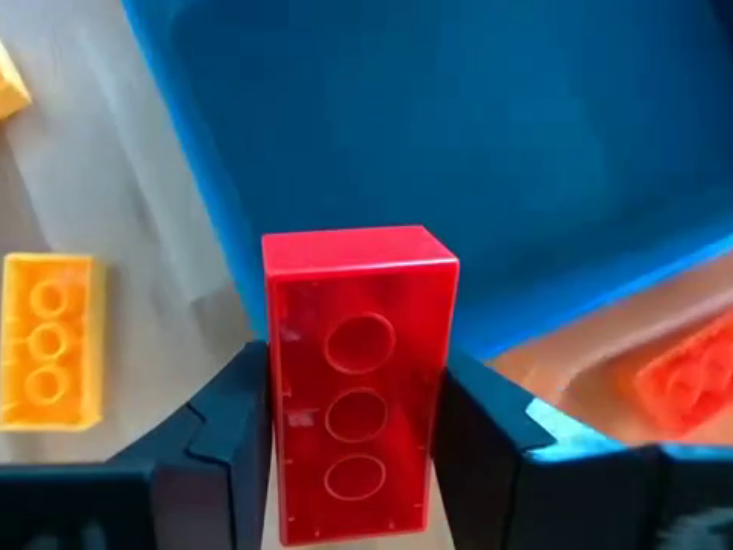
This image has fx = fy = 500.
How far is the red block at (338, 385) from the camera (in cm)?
8.7
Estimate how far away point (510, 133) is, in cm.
22.3
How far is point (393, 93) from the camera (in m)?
0.221
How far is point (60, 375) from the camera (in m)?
0.183
